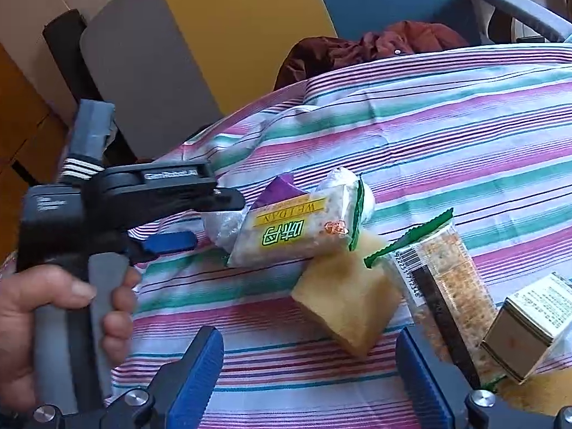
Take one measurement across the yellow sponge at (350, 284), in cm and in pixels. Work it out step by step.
True size ~ 6.0 cm
Edge pixels: (316, 258), (392, 315)
Size in the image = sqrt((392 - 316)**2 + (315 - 258)**2) = 95 px
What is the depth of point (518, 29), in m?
0.86
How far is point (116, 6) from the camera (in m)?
0.68
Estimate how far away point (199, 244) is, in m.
0.32
